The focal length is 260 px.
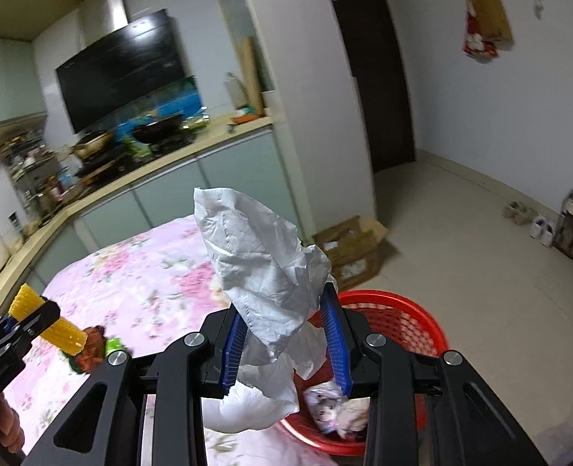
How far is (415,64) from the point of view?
1.598 metres

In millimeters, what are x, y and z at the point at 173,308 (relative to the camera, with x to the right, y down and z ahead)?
(-170, 115, 355)

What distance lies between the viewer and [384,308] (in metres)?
0.311

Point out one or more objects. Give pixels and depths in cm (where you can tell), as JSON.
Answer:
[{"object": "crumpled white tissue", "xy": [263, 264], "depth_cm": 8.7}, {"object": "cardboard box", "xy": [355, 243], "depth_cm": 109.0}, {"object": "printed wrapper", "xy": [336, 411], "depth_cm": 27.8}, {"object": "red mesh basket", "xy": [410, 323]}]

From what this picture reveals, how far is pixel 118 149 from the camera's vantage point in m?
1.261

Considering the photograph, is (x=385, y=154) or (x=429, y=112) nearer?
(x=429, y=112)

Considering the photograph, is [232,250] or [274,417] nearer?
[232,250]

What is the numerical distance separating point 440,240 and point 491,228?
36.8 cm

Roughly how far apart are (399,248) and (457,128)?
1161 millimetres

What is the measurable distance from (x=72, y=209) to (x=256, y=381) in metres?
1.437

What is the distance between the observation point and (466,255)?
1096 mm

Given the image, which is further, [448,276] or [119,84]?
[119,84]

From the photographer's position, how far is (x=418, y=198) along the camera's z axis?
1.629 meters

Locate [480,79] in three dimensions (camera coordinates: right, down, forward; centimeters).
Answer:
(128.4, -100.0, 111.8)

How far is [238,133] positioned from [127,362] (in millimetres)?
1188

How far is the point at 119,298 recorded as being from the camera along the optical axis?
41.8 cm

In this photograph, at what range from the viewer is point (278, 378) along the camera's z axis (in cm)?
11.6

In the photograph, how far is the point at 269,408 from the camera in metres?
0.109
